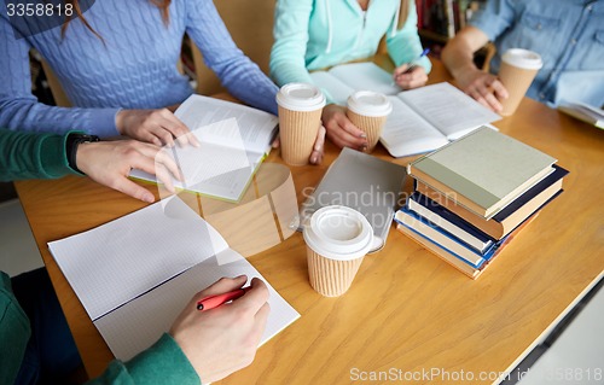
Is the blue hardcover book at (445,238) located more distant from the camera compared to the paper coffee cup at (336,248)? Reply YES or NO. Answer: YES
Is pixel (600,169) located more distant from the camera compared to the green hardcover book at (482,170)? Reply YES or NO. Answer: YES
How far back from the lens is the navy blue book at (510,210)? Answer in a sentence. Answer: Measured from the camera, the navy blue book at (510,210) is 58.1 cm away.
